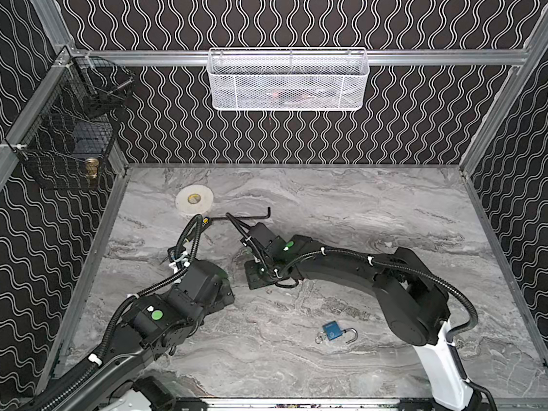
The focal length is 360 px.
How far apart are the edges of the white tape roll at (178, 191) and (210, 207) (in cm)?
11.8
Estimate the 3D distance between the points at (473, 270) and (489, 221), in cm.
24.5
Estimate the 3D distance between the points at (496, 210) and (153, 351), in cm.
104.3
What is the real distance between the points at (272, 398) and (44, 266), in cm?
61.1
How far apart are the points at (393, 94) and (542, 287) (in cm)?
63.7
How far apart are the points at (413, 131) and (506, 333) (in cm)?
62.8
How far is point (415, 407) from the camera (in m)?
0.766
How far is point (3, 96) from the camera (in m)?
0.724
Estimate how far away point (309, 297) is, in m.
0.931
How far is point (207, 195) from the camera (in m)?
1.143
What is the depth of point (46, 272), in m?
0.868
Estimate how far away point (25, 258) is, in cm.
79.7
